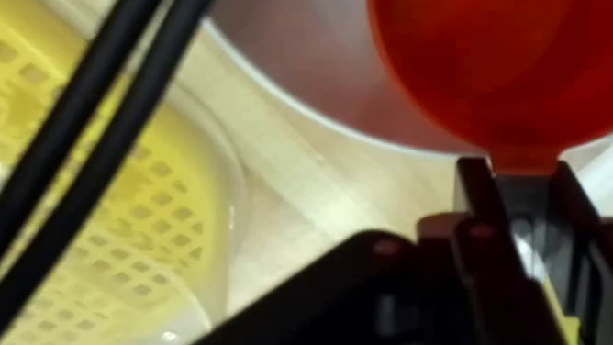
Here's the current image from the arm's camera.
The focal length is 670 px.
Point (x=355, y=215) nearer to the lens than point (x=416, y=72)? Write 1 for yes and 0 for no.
0
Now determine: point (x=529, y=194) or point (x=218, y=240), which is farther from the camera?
Point (x=218, y=240)
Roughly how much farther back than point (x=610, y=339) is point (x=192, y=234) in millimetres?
163 mm
